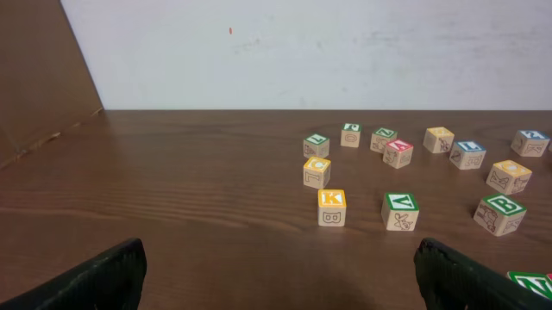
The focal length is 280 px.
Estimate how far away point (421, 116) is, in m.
0.555
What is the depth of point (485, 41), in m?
0.508
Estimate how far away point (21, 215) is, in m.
0.366
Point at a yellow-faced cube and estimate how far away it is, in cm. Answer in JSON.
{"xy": [332, 203], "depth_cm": 31.1}
